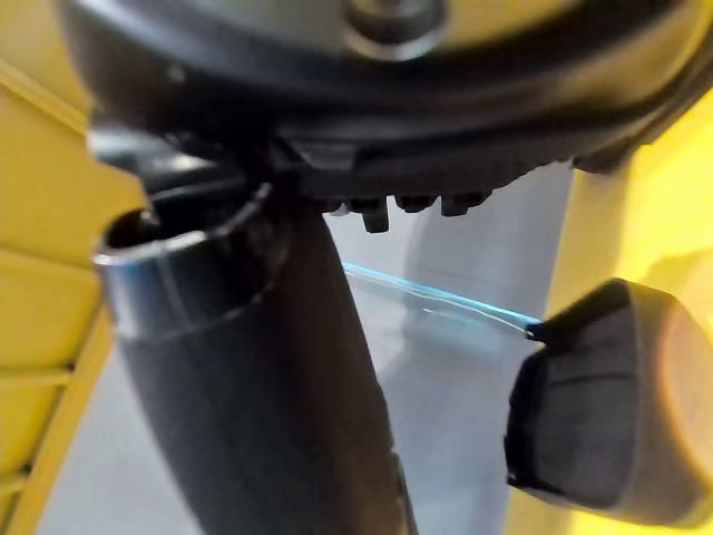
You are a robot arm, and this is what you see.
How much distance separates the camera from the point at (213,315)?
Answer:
4.4 centimeters.
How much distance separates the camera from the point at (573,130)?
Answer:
4.7 centimeters.
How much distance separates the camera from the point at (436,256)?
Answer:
84.9 centimeters.
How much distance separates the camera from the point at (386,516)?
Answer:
7.1 centimeters.
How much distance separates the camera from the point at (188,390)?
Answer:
4.6 centimeters.
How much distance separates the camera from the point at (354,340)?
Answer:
6.3 centimeters.
